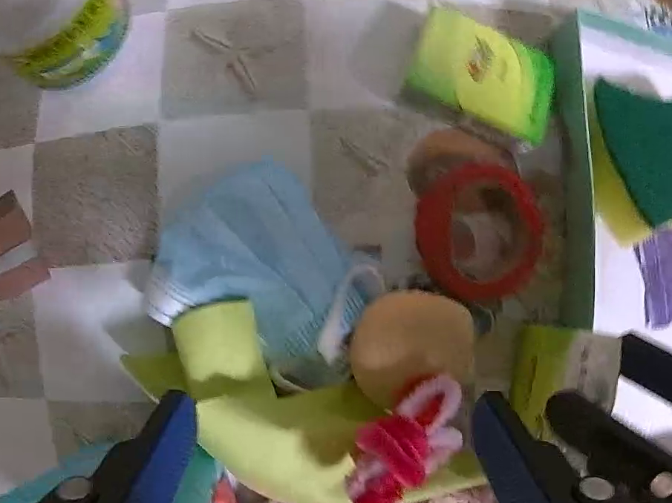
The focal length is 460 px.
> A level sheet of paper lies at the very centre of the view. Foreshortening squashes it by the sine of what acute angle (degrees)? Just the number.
85
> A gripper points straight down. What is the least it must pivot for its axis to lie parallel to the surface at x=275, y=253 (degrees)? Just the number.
81
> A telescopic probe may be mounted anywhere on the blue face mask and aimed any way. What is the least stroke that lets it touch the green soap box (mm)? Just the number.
58
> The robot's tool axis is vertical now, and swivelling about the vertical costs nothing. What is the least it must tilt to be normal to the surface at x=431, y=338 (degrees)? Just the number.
14
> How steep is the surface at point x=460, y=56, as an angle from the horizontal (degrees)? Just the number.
2
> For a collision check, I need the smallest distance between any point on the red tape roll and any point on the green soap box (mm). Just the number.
13
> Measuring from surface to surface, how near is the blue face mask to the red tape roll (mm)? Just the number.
19
